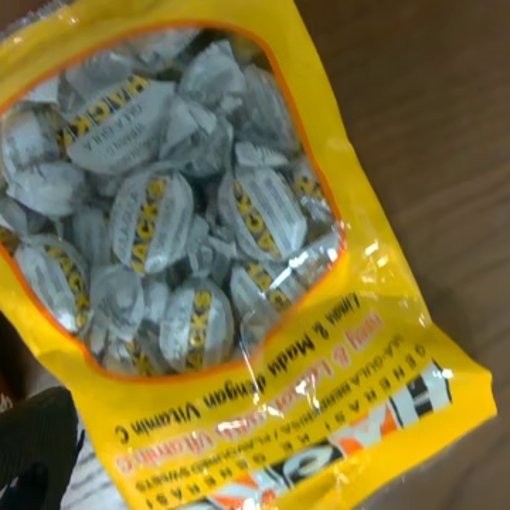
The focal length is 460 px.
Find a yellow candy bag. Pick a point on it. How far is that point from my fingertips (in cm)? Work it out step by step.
Where the fingertips would meet: pixel (292, 421), depth ≈ 9.5 cm
Yellow candy bag: pixel (122, 160), depth ≈ 10.9 cm
Ahead = object depth − fingertip depth = 10.9 − 9.5 = 1.4 cm
Right of the fingertips ≈ -4.0 cm
Down from the fingertips ≈ -5.7 cm
Distance = √(ahead² + right² + down²) = √(1.4² + (-4.0)² + (-5.7)²) = 7.1 cm
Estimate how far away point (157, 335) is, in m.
0.115
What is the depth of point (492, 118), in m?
0.142
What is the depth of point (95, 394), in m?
0.115
